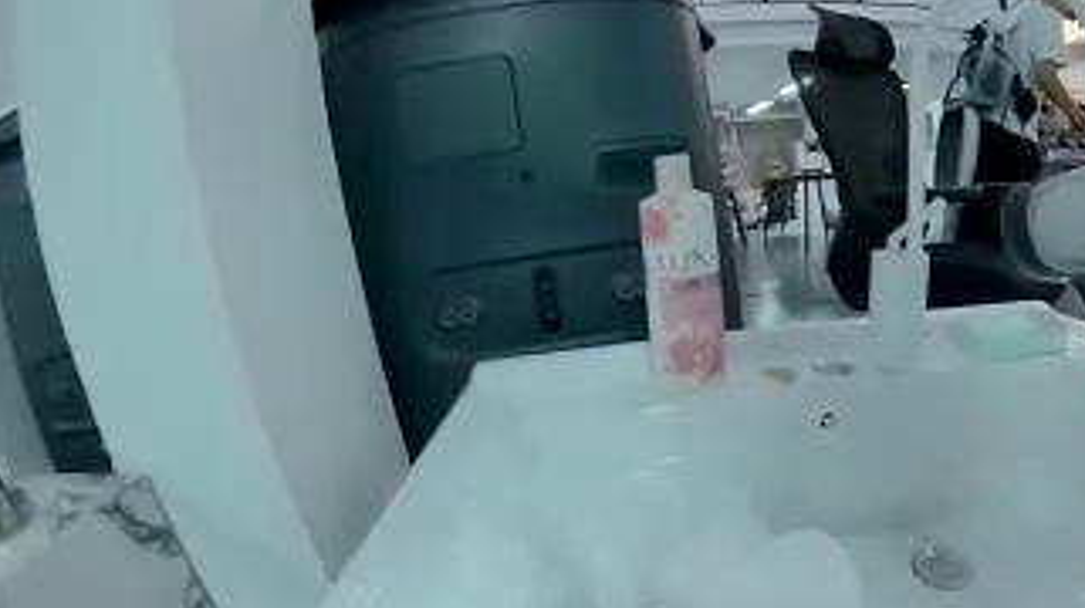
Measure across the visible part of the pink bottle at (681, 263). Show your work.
True size: about 21.0 cm
Edge pixels: (672, 156), (692, 384)
Size in pixels = sqrt((692 - 672)^2 + (384 - 156)^2) = 229 px
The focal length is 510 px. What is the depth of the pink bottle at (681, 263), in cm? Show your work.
Distance from the camera = focal length * true size / size in pixels = 510 * 21.0 / 229 = 46.8 cm
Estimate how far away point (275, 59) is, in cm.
40.9
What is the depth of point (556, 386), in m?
0.515
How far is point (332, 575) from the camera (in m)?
0.434
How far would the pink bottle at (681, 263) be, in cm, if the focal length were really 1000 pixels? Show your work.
Distance from the camera = focal length * true size / size in pixels = 1000 * 21.0 / 229 = 91.7 cm
